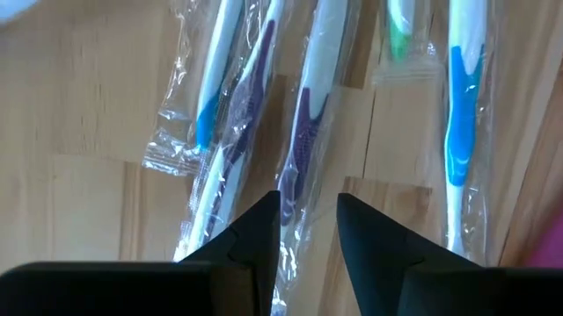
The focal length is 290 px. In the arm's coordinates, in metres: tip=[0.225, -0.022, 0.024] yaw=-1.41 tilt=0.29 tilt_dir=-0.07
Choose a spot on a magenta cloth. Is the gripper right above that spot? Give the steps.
Magenta cloth: at (546, 258)
Spot straight below the gripper: (303, 200)
Error right in the picture: about 0.117 m
Error up in the picture: about -0.030 m
Picture right, in the arm's axes = (cos(yaw), sin(yaw)) = (cos(-1.41), sin(-1.41)) = (0.160, -0.987)
Picture up, in the arm's axes = (-sin(yaw), cos(yaw)) = (0.987, 0.160)
Move = error right * picture right + error up * picture up = 0.117 * (0.160, -0.987) + (-0.030) * (0.987, 0.160) = (-0.011, -0.120) m
Target = tip + move = (0.225, -0.022) + (-0.011, -0.120) = (0.214, -0.142) m
Distance to move = sqrt((-0.011)^2 + (-0.120)^2) = 0.121 m
Lined up (within 0.02 m)? 0.121 >= 0.02, so no
